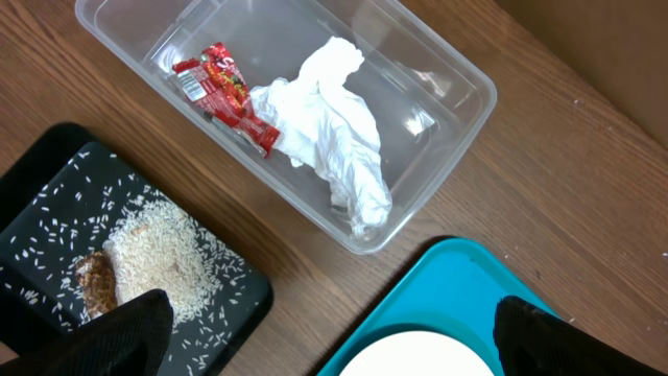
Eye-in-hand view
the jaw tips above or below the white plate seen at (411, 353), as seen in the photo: above
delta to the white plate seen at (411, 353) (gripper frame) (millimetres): right: 81; down: 242; forward: 175
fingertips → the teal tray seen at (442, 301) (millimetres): 312
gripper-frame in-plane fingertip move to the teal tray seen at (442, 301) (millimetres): right: 117; down: 201
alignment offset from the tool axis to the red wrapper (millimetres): left: 127; up: 17
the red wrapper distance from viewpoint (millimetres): 348
